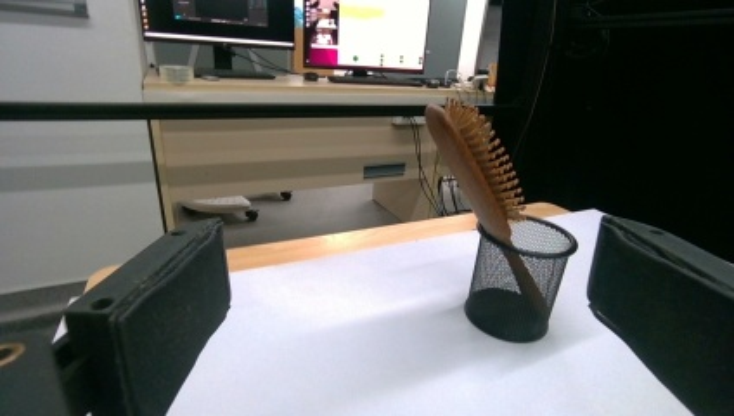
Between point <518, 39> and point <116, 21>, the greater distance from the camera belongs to point <518, 39>.
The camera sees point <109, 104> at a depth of 92 centimetres.
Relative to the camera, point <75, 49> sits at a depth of 107 centimetres.
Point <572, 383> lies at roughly 31 centimetres from the camera.
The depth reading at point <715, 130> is 112 centimetres.
